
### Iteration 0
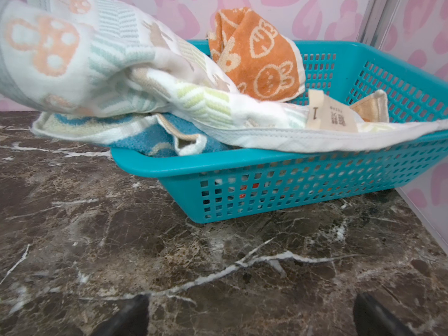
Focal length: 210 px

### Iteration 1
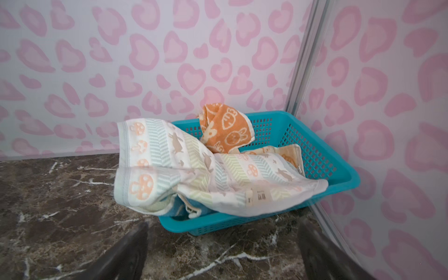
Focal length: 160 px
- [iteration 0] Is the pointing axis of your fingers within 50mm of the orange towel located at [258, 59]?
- Nope.
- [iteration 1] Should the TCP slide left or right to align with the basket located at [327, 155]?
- Right.
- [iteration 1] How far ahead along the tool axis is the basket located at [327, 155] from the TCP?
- 222mm.
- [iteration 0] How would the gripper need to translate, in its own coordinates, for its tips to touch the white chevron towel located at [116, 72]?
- 68mm left, 88mm up, 61mm forward.
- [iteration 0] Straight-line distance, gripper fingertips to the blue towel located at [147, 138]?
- 107mm.
